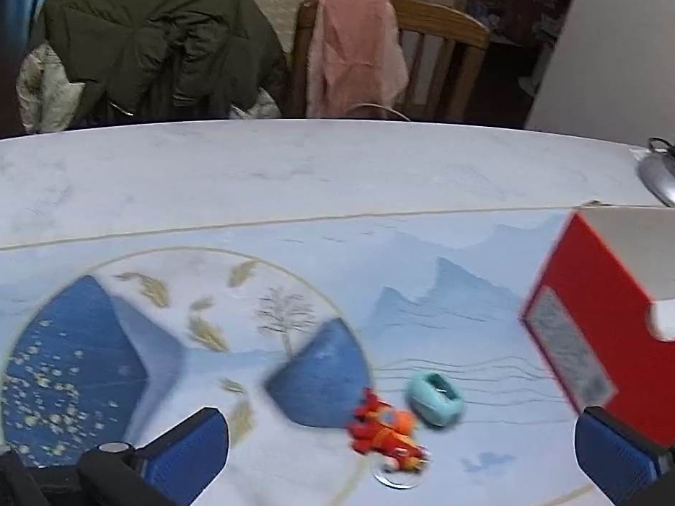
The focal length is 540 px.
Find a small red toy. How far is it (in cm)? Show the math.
Position in the image: (381, 429)
Endpoints: (355, 416), (424, 449)
Apparent span = sqrt((424 - 355)^2 + (449 - 416)^2) = 76 px
True span: about 4.7 cm
Distance = focal length * true span / apparent span = 540 * 4.7 / 76 = 33.4 cm
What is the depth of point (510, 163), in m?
0.640
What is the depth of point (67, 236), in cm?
38.2
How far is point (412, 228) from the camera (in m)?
0.492
